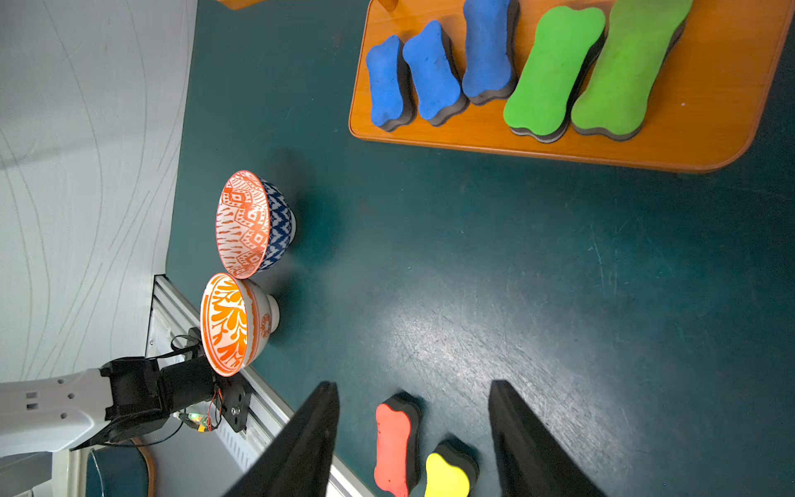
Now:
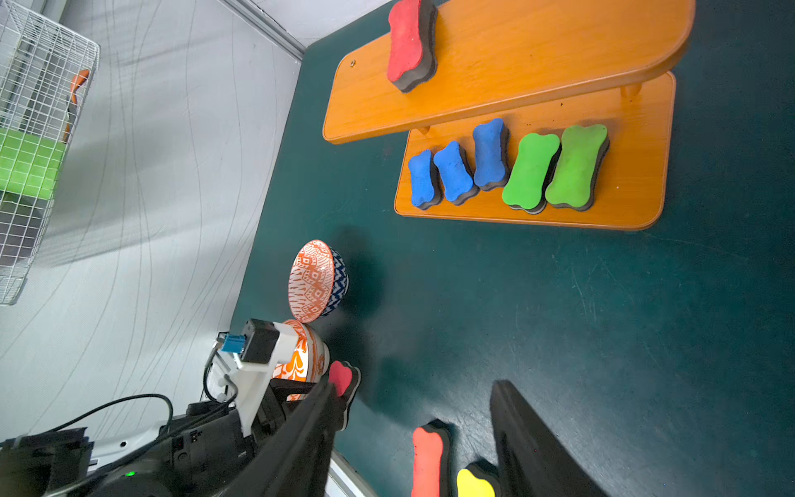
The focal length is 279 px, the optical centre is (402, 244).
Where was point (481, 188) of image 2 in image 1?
[472, 100]
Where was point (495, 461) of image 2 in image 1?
[470, 442]
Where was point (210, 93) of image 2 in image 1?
out of view
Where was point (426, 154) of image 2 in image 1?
[392, 44]
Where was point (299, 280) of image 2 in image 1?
[231, 222]
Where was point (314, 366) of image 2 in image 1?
[257, 329]
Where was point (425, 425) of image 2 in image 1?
[390, 399]
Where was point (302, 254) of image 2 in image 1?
[229, 188]
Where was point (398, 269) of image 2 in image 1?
[358, 211]
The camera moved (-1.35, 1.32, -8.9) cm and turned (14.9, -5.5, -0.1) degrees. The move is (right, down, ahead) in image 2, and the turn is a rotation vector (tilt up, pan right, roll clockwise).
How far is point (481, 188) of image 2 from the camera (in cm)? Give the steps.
In image 1: (472, 100)
Lens distortion: small, but non-square pixels can throw off triangulation
Estimated depth ~ 31.7 cm
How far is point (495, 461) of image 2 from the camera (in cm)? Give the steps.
In image 1: (470, 442)
Lens distortion: small, but non-square pixels can throw off triangulation
Estimated depth ~ 26.6 cm
